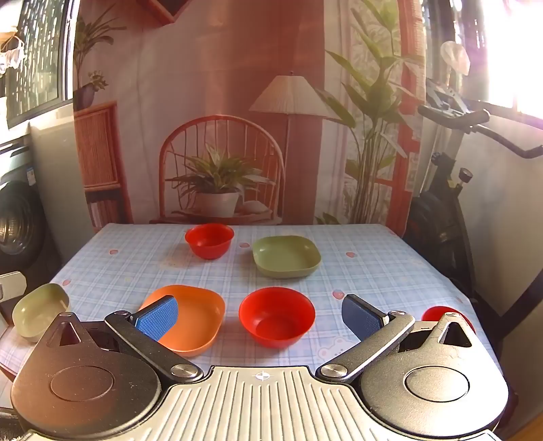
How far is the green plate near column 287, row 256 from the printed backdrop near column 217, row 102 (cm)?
~50.1 centimeters

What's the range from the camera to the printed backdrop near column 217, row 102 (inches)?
~26.9 inches

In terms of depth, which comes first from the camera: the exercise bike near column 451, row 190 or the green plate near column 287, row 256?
the green plate

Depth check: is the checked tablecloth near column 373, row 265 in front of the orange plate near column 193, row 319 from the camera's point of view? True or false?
false

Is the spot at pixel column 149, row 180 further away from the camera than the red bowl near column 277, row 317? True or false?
true

